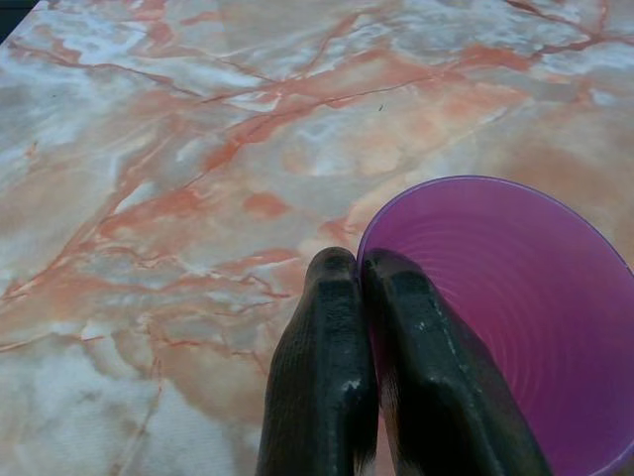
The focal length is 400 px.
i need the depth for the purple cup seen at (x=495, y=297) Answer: Around 0.137 meters
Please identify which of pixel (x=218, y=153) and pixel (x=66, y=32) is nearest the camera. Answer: Pixel (x=218, y=153)
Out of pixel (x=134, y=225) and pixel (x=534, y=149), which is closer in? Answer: Pixel (x=134, y=225)
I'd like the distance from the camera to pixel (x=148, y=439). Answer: Around 0.149 meters
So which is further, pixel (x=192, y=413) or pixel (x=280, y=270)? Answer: Pixel (x=280, y=270)
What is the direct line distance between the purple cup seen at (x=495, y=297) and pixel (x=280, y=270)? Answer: Around 0.100 meters
